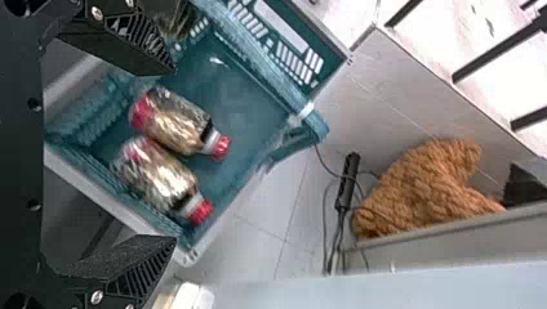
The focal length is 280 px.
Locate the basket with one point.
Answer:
(239, 97)

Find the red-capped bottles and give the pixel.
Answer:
(173,122)

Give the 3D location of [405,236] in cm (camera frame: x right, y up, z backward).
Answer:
(38.6, -25.1, -84.2)

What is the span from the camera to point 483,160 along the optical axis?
100.6cm

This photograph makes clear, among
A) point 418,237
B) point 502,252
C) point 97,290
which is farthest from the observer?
point 418,237

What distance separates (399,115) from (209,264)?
79.0 centimetres

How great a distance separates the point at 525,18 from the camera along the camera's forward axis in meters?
1.765

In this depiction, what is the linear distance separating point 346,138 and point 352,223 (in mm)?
341

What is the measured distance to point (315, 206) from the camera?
1086 mm

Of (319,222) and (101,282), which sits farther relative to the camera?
(319,222)

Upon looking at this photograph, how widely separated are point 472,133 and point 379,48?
1.468 feet

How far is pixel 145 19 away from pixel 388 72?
2.791ft

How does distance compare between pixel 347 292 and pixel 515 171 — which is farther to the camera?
pixel 515 171

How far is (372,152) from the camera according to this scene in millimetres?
1166

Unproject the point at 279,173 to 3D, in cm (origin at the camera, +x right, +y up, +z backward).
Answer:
(0.5, -7.6, -106.7)

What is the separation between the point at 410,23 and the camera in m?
0.878

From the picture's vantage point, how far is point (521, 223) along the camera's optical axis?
58.8cm

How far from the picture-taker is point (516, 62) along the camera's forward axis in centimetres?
124.2

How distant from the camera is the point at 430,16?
99.2 centimetres
